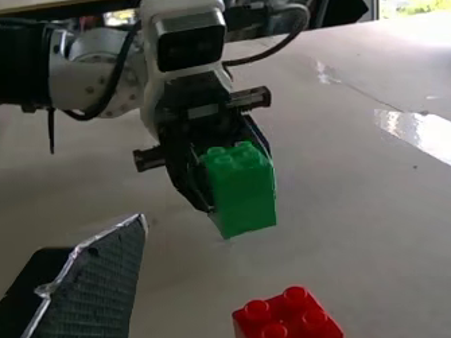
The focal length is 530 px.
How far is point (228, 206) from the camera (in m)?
0.278
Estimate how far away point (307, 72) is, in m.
0.637
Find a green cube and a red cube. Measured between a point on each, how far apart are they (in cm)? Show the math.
Green cube: at (243, 169), depth ~ 27.2 cm
Red cube: at (287, 337), depth ~ 18.0 cm
Gap across the image ~ 6.2 cm
Depth gap = 27.2 - 18.0 = 9.2 cm
Distance = sqrt(gap across the image**2 + depth gap**2) = sqrt(6.2**2 + 9.2**2) = 11.1 cm
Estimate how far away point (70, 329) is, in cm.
7.1
